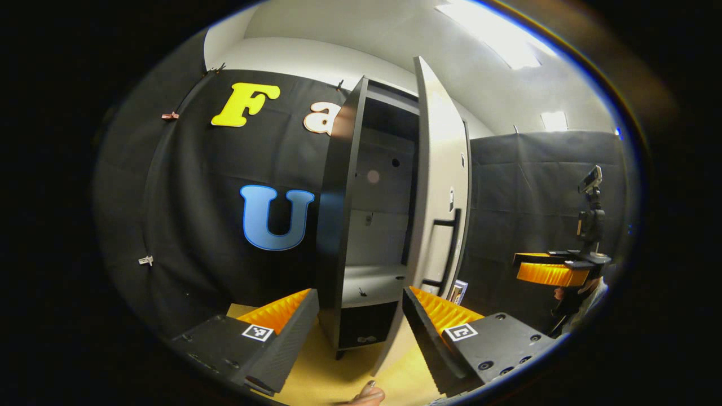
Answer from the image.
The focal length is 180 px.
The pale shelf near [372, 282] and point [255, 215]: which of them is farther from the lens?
point [255, 215]
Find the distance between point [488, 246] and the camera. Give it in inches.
40in
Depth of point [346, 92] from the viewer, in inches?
34in
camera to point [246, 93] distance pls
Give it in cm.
58cm
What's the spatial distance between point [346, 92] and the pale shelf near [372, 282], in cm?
107cm
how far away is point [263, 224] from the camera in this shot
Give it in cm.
66cm
